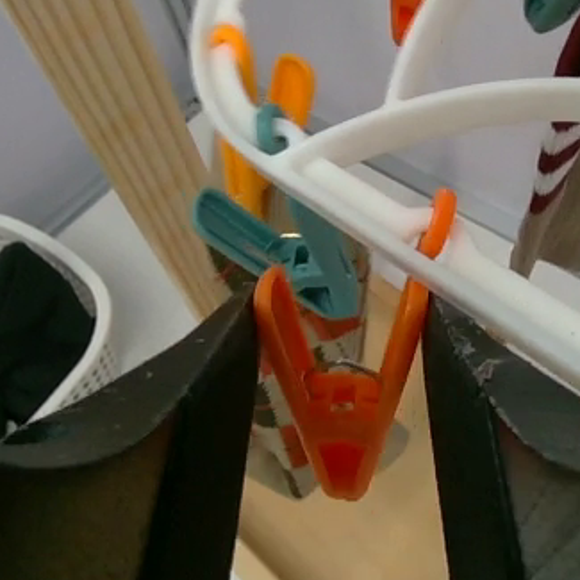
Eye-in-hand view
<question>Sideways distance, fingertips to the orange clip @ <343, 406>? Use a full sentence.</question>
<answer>With respect to the gripper tips, the lateral displacement of the orange clip @ <343, 406> is 0.001 meters to the right.</answer>
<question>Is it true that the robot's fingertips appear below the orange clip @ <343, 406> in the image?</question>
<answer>No.</answer>
